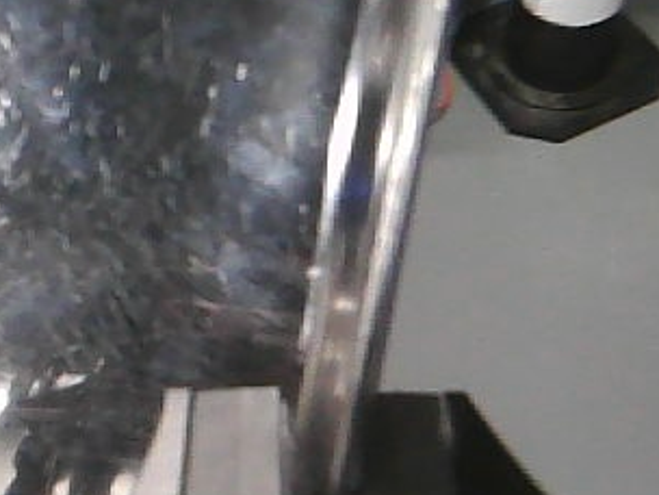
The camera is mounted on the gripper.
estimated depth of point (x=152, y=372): 17 centimetres
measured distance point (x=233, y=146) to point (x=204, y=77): 1 centimetre
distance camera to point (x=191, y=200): 17 centimetres
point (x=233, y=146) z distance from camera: 16 centimetres
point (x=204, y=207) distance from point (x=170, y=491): 7 centimetres
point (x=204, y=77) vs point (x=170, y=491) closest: point (x=170, y=491)
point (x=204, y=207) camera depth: 17 centimetres
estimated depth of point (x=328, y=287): 15 centimetres
